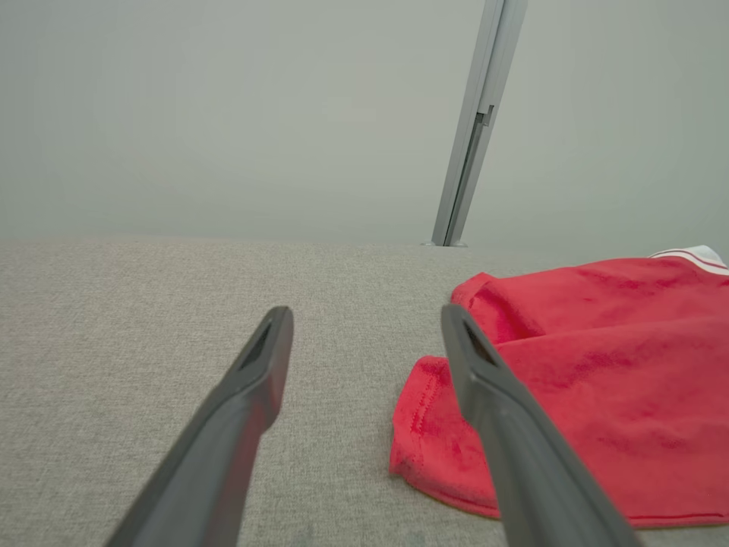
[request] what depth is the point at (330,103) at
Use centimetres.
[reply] About 60.4 centimetres
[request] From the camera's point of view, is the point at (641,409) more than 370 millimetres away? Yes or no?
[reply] No
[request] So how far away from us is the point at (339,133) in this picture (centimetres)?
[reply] About 63.1 centimetres
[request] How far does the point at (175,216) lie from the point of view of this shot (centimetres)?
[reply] About 67.5 centimetres
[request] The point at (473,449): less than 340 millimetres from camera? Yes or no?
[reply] Yes
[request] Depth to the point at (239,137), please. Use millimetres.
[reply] About 616 millimetres
